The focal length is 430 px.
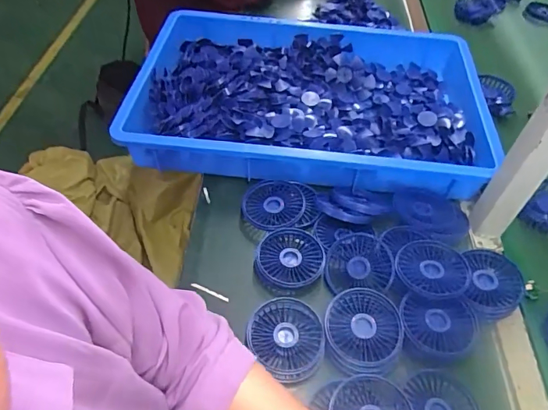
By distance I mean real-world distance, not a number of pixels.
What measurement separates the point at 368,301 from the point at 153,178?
839mm

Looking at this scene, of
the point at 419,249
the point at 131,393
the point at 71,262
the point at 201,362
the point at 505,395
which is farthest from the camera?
the point at 419,249

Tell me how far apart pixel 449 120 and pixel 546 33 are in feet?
1.740

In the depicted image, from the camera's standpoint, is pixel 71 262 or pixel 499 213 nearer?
pixel 71 262

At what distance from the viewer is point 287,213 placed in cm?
61.1

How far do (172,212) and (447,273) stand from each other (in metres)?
0.855

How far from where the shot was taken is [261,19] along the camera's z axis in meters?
0.808

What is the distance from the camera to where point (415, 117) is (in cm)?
68.4

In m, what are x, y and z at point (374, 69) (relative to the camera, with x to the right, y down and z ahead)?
(0.187, -0.253, 0.808)

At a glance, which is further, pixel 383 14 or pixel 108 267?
pixel 383 14

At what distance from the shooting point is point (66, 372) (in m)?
0.248

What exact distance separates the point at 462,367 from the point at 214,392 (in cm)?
27.9

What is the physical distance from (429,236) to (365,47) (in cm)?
40.8

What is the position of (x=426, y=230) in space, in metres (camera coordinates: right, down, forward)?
(0.202, 0.034, 0.573)

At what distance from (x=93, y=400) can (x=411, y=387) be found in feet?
1.124

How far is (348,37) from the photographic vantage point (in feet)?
2.621

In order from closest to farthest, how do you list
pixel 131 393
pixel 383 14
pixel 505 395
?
pixel 131 393 → pixel 505 395 → pixel 383 14

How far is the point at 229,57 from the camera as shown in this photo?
30.57 inches

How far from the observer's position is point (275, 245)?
1.934ft

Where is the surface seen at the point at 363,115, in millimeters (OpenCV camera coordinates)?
(149, -149, 725)

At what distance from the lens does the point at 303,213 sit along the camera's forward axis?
609 millimetres

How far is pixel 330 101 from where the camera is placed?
73.0cm
